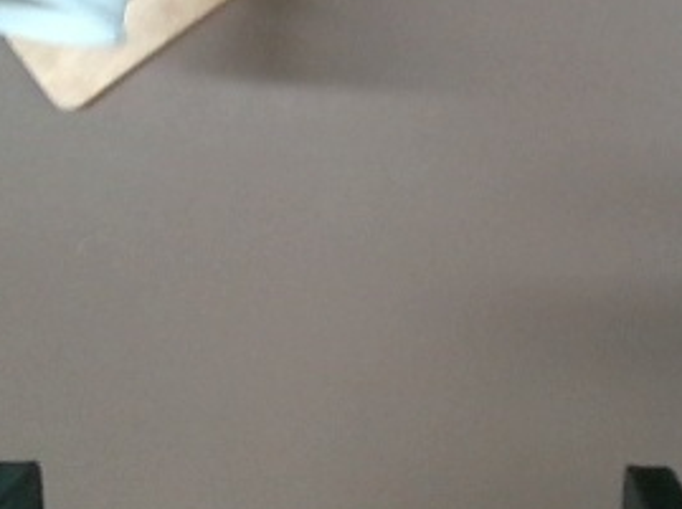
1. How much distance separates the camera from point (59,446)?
68.1 centimeters
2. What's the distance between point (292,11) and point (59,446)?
32.8 centimeters
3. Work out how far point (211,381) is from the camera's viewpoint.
66.5 centimeters
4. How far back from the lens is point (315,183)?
63.9 centimeters
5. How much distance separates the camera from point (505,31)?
61.3 centimeters
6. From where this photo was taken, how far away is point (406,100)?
62.6 centimeters
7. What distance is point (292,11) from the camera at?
62.3 centimeters
